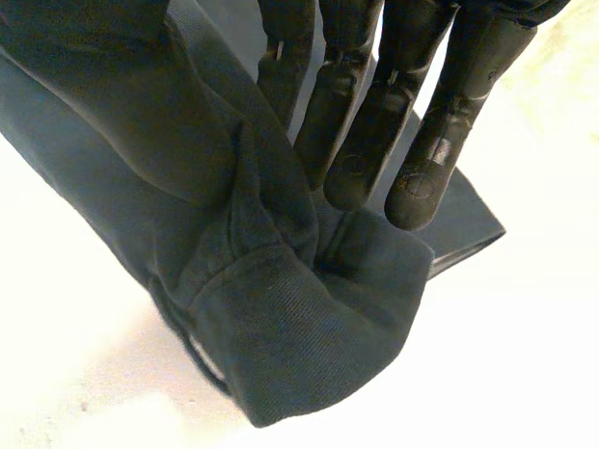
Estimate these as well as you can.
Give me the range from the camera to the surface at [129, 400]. 16.5 cm
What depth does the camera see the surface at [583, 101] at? 62.6 cm
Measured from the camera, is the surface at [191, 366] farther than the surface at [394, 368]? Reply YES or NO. NO
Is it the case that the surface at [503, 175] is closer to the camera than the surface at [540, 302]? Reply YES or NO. NO
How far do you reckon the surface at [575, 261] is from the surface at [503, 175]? 14.2 cm
